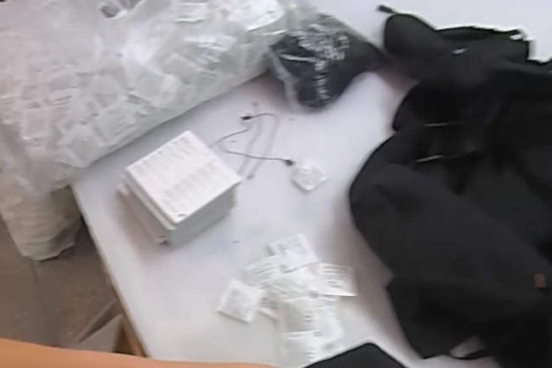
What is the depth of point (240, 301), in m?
0.53
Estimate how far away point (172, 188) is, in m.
0.56
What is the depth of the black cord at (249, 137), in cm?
65.1
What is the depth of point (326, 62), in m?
0.65
